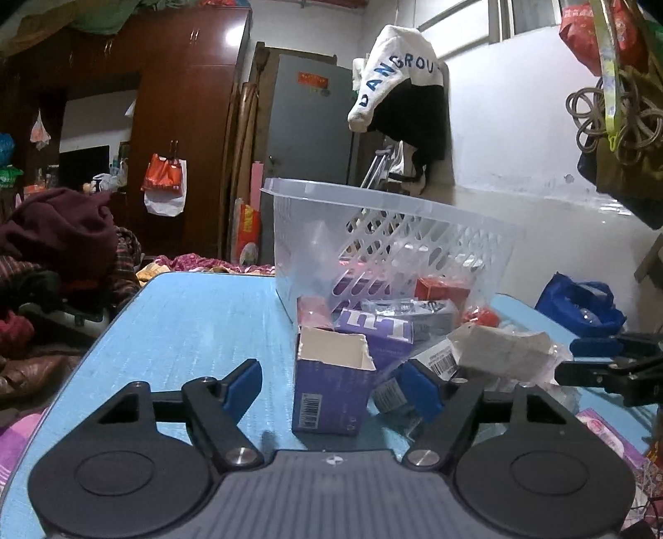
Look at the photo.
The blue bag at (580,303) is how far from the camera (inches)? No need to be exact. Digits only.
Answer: 25
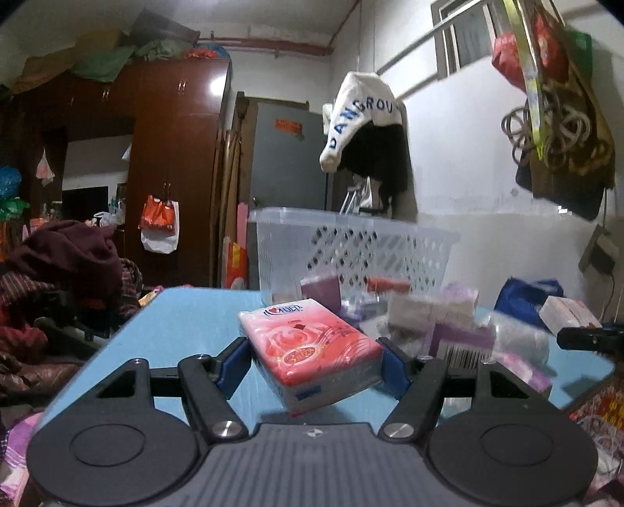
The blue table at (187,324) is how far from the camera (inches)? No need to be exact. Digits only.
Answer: 12
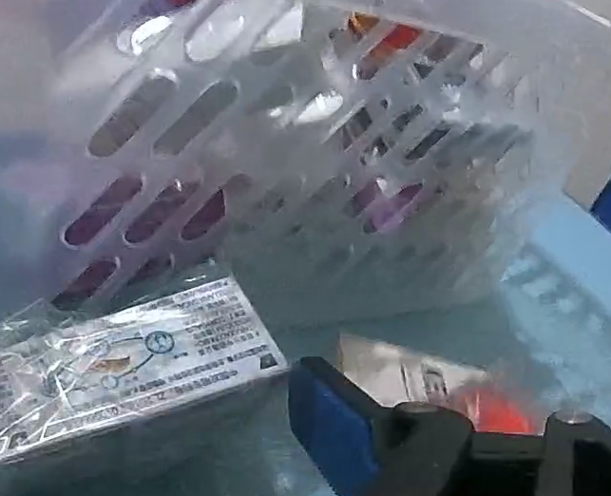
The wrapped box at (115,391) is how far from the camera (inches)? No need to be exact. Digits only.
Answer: 5
